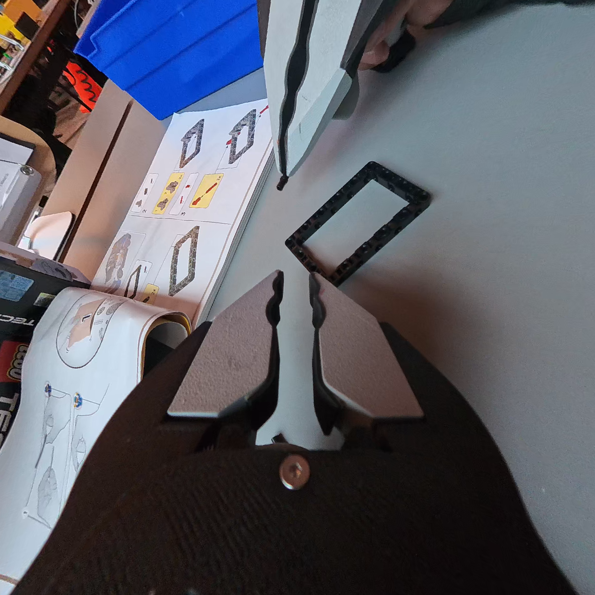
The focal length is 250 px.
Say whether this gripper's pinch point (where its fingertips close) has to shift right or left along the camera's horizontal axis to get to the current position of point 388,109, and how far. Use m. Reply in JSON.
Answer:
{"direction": "right", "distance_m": 0.073}

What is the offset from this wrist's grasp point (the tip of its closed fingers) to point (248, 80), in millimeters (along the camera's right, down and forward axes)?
(-60, -251, 154)

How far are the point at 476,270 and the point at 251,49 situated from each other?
1.104ft

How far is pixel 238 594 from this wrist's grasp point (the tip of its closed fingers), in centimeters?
13.0

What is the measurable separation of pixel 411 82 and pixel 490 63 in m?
0.051

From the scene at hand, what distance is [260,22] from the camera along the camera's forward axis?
0.500 ft

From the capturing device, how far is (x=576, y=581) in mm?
93

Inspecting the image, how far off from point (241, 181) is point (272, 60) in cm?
10.0

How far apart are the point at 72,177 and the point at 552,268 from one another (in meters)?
0.670

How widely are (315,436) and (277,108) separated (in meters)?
0.205

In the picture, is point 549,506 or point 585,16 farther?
point 585,16

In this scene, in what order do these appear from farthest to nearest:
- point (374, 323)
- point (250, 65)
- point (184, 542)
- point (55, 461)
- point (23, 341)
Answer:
point (250, 65) → point (23, 341) → point (55, 461) → point (374, 323) → point (184, 542)

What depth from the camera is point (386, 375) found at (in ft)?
0.243

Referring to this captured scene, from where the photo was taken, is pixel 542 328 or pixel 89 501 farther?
pixel 542 328

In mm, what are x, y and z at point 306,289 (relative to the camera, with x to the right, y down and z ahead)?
(6, -6, 180)

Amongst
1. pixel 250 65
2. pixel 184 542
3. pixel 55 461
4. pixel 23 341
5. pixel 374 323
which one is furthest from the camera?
pixel 250 65

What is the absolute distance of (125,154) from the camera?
1.281 feet

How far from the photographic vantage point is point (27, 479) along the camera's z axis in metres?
0.217

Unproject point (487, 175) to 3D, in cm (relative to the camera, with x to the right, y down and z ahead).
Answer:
(11.6, -7.4, 15.2)

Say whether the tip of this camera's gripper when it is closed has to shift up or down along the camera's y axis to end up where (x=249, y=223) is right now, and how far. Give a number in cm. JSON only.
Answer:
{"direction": "up", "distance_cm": 5.2}

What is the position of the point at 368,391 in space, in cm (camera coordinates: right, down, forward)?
(2.0, 2.6, 7.0)

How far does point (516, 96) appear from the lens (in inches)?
6.30

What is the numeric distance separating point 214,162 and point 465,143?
234mm

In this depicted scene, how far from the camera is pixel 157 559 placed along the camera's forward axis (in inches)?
1.56

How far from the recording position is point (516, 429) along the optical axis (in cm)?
11.2

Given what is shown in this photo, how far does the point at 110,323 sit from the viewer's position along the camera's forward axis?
192 millimetres
